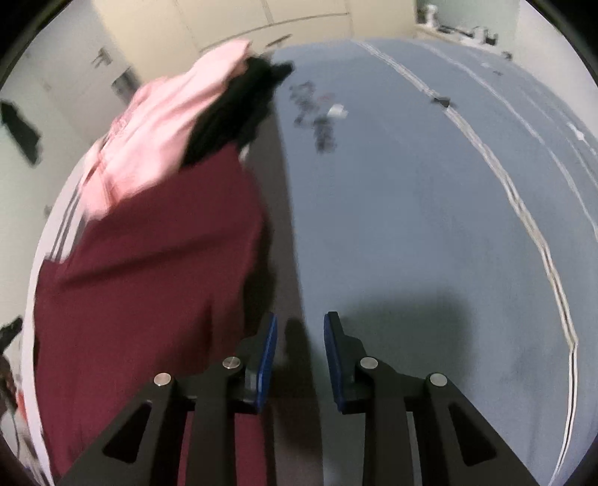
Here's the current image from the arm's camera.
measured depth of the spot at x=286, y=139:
21.1 centimetres
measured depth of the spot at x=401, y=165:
16.7 centimetres
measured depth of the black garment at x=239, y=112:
25.3 centimetres
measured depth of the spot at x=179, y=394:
6.3 centimetres
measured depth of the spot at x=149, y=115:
20.5 centimetres
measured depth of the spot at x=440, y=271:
12.8 centimetres
